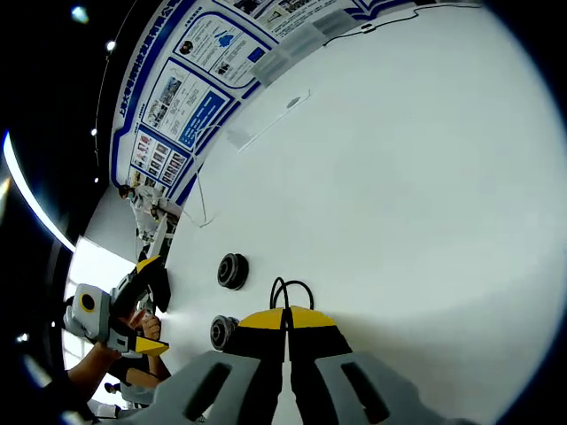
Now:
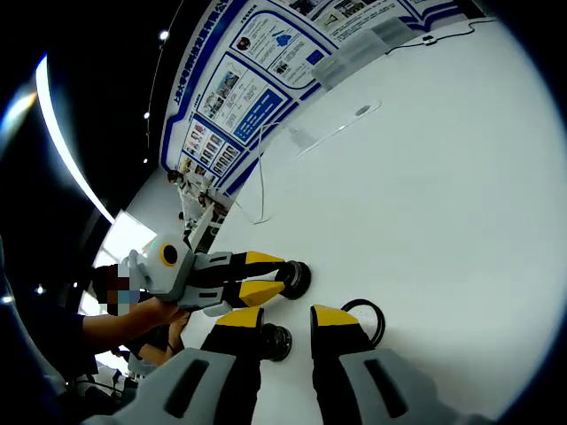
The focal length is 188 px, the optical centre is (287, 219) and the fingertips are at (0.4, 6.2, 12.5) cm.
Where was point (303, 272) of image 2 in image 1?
[239, 263]
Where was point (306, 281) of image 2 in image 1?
[244, 270]
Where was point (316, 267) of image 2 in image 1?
[255, 257]
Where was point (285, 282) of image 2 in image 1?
[224, 275]
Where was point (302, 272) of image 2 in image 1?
[239, 262]
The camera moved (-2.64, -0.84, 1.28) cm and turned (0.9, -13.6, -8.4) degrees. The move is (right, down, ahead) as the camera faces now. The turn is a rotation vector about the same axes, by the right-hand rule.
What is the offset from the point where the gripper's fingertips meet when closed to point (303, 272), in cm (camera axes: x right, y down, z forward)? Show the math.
Same point in image 1: (239, 263)
Lens distortion: too large to triangulate
Estimated depth ≈ 19.3 cm
Right of the camera ≈ 1.7 cm
Down from the camera ≈ 5.7 cm
Offset = (right, down, depth) - fingertips = (1.7, 5.7, 19.3) - (0.4, 6.2, 12.5) = (1.3, -0.5, 6.8) cm
Is that point where the fingertips would close? no
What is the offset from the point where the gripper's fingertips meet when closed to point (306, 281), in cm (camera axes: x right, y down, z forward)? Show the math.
Same point in image 1: (244, 270)
Lens distortion: too large to triangulate
Estimated depth ≈ 19.2 cm
Right of the camera ≈ 2.1 cm
Down from the camera ≈ 6.6 cm
Offset = (right, down, depth) - fingertips = (2.1, 6.6, 19.2) - (0.4, 6.2, 12.5) = (1.7, 0.4, 6.7) cm
Is that point where the fingertips would close? no
